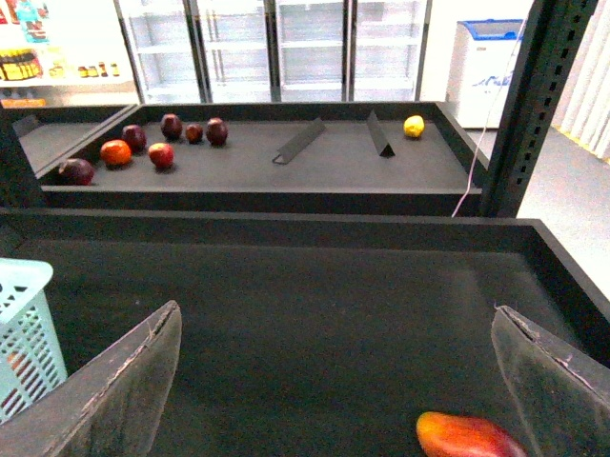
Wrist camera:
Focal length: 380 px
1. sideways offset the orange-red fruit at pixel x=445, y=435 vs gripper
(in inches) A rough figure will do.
Just about 6 inches right.
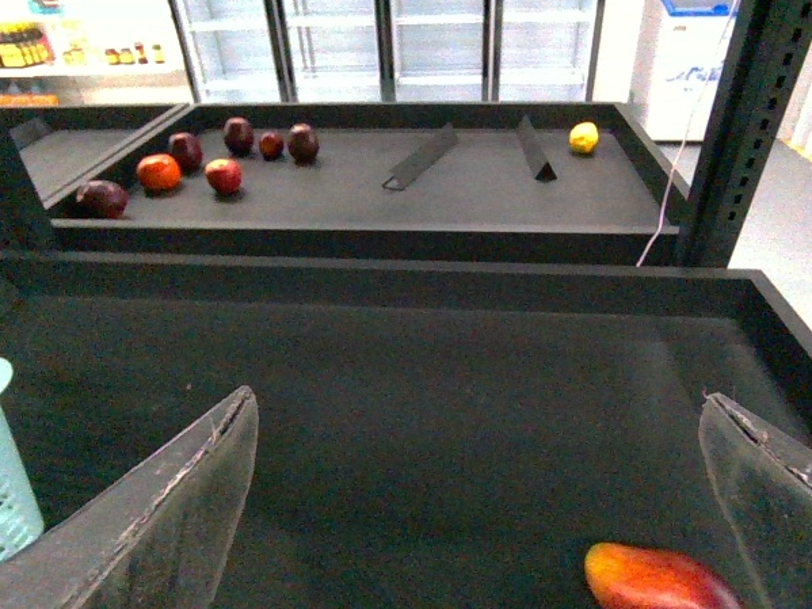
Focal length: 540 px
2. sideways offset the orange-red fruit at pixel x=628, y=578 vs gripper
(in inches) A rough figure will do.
Just about 6 inches right.
